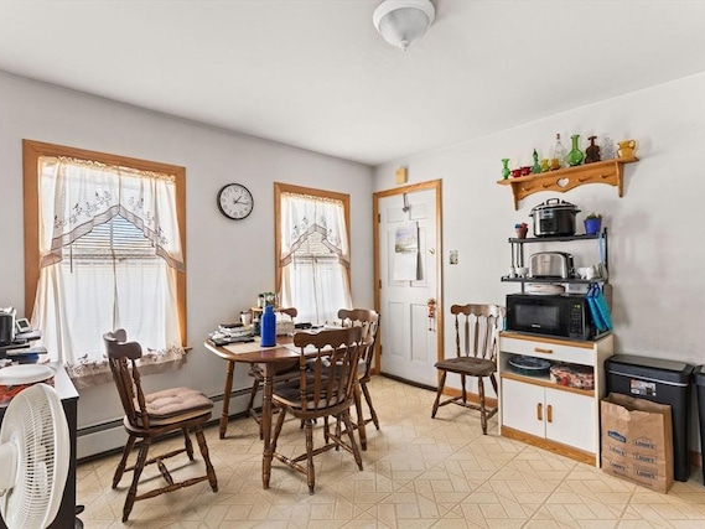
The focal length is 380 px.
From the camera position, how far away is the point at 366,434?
2.99m

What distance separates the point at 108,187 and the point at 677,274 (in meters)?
4.03

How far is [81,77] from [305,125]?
5.17 ft

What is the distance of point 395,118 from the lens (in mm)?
3193

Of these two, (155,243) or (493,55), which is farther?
(155,243)

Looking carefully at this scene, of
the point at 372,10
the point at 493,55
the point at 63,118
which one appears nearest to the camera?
the point at 372,10

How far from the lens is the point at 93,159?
276 cm

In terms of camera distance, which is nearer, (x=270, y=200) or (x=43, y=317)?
(x=43, y=317)

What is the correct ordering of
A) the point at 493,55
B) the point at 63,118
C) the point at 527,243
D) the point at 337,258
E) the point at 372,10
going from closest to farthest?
the point at 372,10, the point at 493,55, the point at 63,118, the point at 527,243, the point at 337,258

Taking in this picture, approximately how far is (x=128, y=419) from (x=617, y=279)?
11.0ft

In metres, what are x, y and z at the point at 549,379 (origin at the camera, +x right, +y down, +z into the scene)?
(1.43, 0.83, 2.75)

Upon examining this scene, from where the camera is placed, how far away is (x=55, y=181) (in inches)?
103

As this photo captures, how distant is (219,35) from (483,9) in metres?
1.35

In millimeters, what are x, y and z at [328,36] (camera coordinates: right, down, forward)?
(-123, -1219, 2059)

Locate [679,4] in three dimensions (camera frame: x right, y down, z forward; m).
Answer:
(1.56, -1.24, 1.79)

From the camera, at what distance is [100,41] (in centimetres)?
212

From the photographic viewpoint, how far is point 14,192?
246cm

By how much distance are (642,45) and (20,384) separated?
340cm

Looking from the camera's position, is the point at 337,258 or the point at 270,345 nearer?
the point at 270,345

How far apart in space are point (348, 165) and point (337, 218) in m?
0.66

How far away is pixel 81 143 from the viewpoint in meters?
2.71

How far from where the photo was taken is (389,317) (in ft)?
15.0

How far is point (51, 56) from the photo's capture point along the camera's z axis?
227 centimetres
